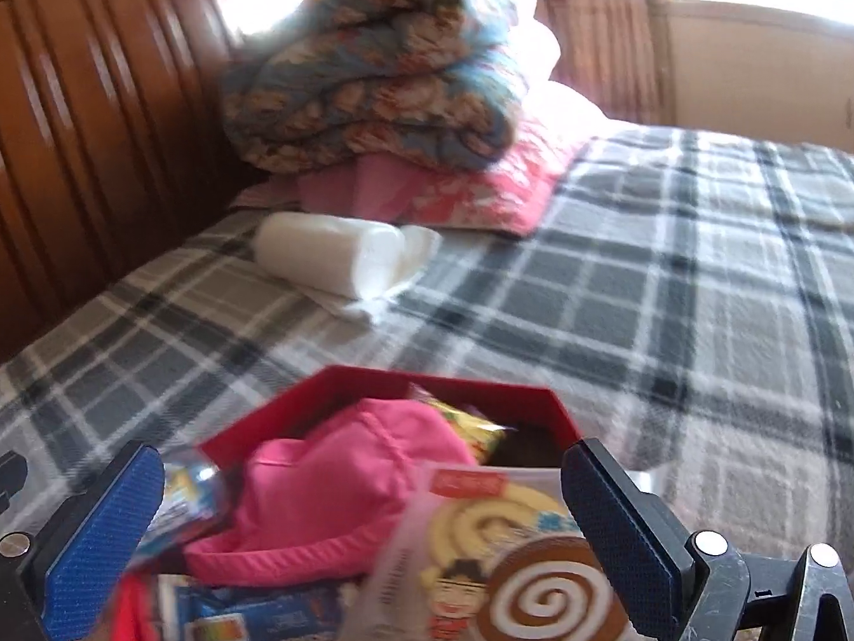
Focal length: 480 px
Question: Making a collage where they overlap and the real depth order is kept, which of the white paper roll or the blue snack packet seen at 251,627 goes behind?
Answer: The white paper roll

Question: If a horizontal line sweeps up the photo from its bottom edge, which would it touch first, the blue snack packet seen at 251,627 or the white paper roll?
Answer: The blue snack packet

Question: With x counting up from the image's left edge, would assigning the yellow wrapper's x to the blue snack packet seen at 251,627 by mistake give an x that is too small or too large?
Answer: Too large

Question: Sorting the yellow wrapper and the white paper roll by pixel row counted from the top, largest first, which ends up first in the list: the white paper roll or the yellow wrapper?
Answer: The yellow wrapper

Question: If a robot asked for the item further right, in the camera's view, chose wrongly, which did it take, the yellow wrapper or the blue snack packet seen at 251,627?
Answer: The blue snack packet

